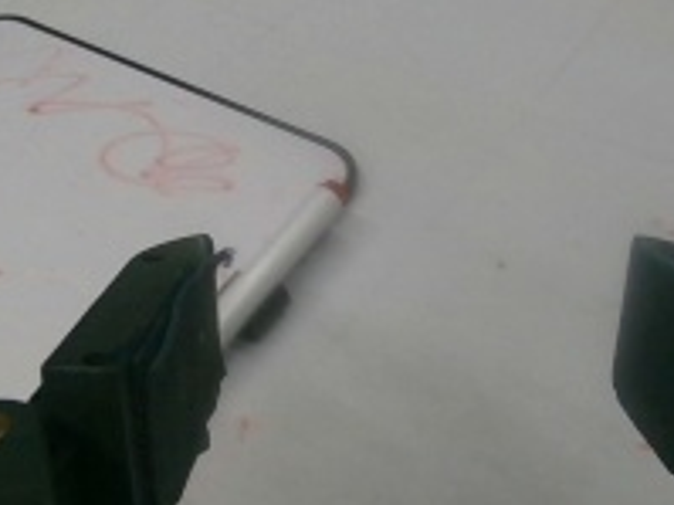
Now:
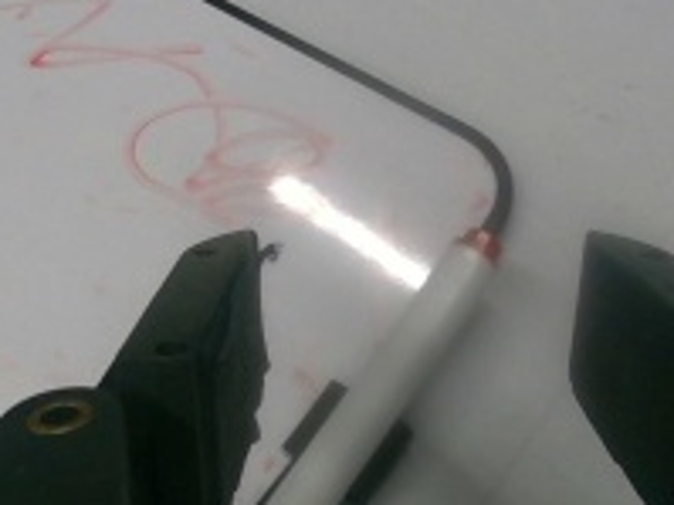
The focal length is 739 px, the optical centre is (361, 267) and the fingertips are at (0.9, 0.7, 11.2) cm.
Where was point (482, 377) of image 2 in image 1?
[335, 273]
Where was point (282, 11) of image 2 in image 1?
[209, 83]
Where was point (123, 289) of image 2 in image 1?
[97, 232]
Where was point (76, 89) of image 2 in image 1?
[62, 125]
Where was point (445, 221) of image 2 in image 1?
[313, 188]
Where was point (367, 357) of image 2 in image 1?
[261, 246]
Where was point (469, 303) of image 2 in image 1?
[324, 224]
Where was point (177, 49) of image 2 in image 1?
[135, 103]
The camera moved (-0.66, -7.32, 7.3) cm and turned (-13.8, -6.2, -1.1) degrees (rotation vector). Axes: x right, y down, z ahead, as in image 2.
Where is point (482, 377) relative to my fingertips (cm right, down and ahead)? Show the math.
In image 1: (335, 273)
Lens distortion: small
Corrected for the turn = (335, 273) rotated by (13.8, 6.2, 1.1) degrees = (417, 92)
Disparity in y = 92 - 377 = -285 px
Pixels from centre = 92 - 267 = -175 px
Depth = (focal length × move down - pixels from centre × move ahead) / disparity = (739 × (-7.32) - (-175) × 7.3) / (-285) = (-5409.48 - (-1277.5)) / (-285) = -4131.98 / (-285) = 14.5 cm
Right of the camera = (x - centre x) × depth / focal length = (482 - 361) × 14.5 / 739 = 2.4 cm
Down from the camera = (y - centre y) × depth / focal length = (377 - 267) × 14.5 / 739 = 2.2 cm
From the fingertips = (right, down, depth) - fingertips = (2.4, 2.2, 14.5) - (0.9, 0.7, 11.2) = (1.5, 1.5, 3.3) cm
If I closed now, would that point be between the fingertips? no
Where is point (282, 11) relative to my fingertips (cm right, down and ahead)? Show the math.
In image 1: (209, 83)
Lens distortion: small
Corrected for the turn = (209, 83) rotated by (13.8, 6.2, 1.1) degrees = (286, -120)
Disparity in y = -120 - 11 = -131 px
Pixels from centre = -120 - 267 = -387 px
Depth = (focal length × move down - pixels from centre × move ahead) / disparity = (739 × (-7.32) - (-387) × 7.3) / (-131) = (-5409.48 - (-2825.1)) / (-131) = -2584.38 / (-131) = 19.7 cm
Right of the camera = (x - centre x) × depth / focal length = (282 - 361) × 19.7 / 739 = -2.1 cm
Down from the camera = (y - centre y) × depth / focal length = (11 - 267) × 19.7 / 739 = -6.8 cm
From the fingertips = (right, down, depth) - fingertips = (-2.1, -6.8, 19.7) - (0.9, 0.7, 11.2) = (-3.0, -7.5, 8.5) cm
If I closed now, would that point be between the fingertips? no
